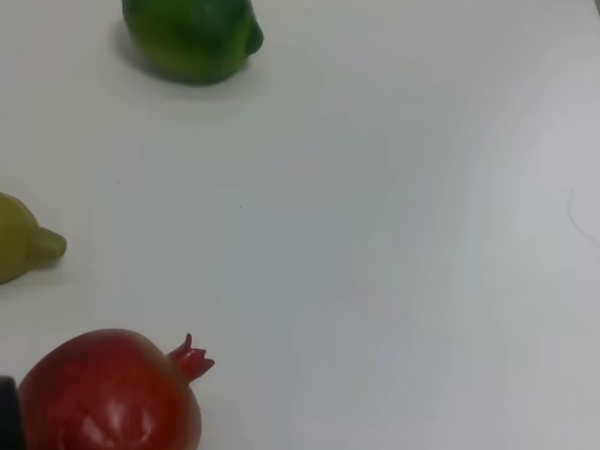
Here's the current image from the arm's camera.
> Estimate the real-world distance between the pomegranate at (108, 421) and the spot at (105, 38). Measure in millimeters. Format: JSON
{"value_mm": 355}
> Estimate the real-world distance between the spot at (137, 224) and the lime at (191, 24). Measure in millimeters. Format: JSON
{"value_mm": 125}
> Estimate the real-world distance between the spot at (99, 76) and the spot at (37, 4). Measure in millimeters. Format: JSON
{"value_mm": 101}
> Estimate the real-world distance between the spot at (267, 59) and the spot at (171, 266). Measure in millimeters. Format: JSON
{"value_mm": 187}
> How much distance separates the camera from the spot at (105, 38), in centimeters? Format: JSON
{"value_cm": 59.1}
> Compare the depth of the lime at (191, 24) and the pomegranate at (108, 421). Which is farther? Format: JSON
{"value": "lime"}
